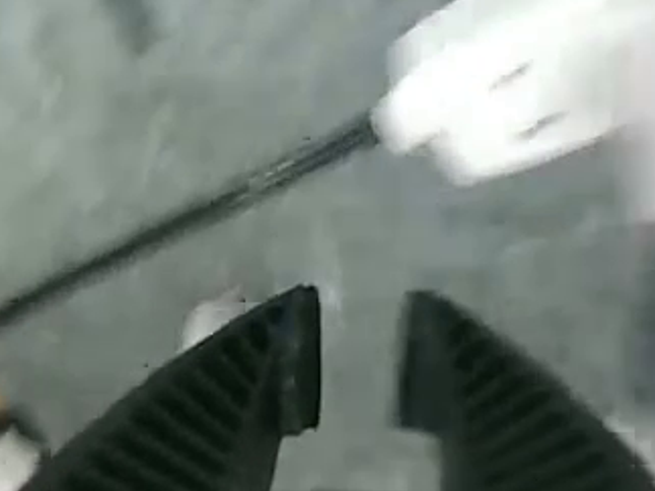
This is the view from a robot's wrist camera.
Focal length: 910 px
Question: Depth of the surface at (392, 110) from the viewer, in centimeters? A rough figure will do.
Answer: around 17 cm

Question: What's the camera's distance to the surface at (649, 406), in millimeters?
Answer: around 218 mm

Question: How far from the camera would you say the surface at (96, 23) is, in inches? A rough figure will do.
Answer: around 7 in

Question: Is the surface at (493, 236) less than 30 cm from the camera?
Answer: yes

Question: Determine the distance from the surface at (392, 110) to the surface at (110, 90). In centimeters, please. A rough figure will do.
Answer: around 6 cm

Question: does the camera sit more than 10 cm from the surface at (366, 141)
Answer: yes

